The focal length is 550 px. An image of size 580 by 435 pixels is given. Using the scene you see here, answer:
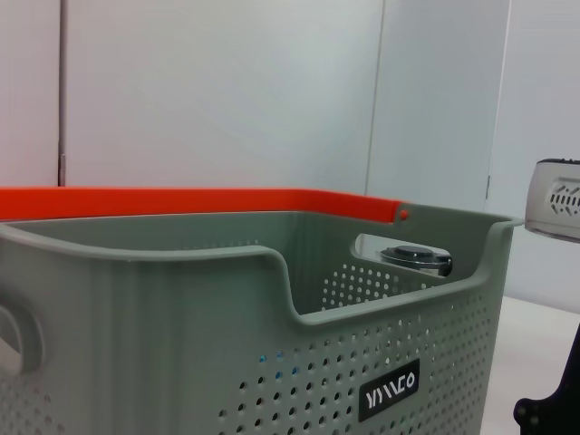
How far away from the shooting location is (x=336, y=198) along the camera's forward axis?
574mm

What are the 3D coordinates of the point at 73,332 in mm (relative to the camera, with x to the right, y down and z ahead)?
(-86, 45, 228)

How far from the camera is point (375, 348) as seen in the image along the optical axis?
12.01 inches

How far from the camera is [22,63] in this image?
42.1 cm

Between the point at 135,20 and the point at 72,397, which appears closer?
the point at 72,397

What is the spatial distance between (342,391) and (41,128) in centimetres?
31.1

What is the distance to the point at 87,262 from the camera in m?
0.213

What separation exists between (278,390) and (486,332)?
212 mm

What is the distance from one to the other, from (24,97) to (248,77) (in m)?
0.225

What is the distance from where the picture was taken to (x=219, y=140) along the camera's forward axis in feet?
1.827

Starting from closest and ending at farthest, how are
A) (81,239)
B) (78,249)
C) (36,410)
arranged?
(78,249)
(36,410)
(81,239)

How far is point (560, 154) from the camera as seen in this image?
918 millimetres

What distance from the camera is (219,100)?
21.65 inches

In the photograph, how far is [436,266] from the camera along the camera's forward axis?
0.657 metres

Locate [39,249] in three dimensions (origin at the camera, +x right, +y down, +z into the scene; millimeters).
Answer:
(-102, 12, 231)

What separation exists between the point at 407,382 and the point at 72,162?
1.028 feet

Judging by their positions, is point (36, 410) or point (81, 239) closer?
point (36, 410)

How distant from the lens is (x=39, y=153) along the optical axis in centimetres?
44.0

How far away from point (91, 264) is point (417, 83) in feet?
2.203

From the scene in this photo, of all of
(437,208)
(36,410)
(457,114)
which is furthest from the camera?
(457,114)

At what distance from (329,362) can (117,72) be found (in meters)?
0.320

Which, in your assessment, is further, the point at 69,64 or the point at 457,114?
the point at 457,114

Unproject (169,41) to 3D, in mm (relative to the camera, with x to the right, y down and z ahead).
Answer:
(-104, -163, 502)
